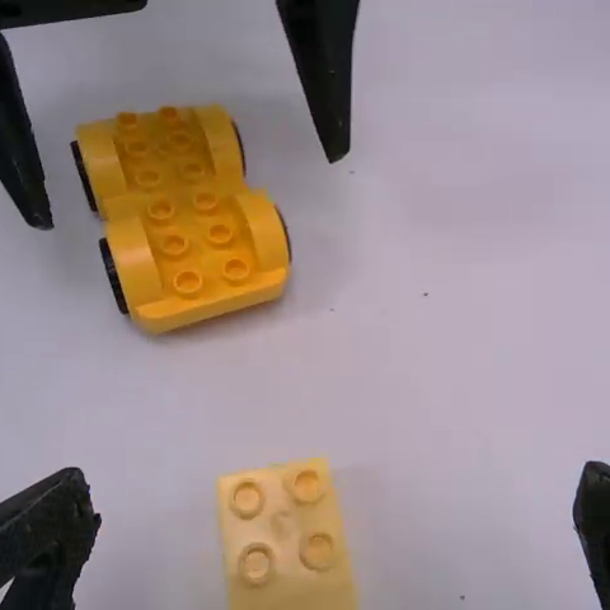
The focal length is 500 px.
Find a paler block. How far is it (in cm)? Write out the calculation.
Pixel: (287, 562)
Edge pixels: (224, 551), (344, 532)
Size in pixels = sqrt((344 - 224)^2 + (551 - 532)^2) = 121 px
True size: about 3.1 cm
Depth = focal length * true size / size in pixels = 500 * 3.1 / 121 = 12.8 cm
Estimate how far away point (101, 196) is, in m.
0.176
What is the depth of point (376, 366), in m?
0.183
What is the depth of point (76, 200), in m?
0.200
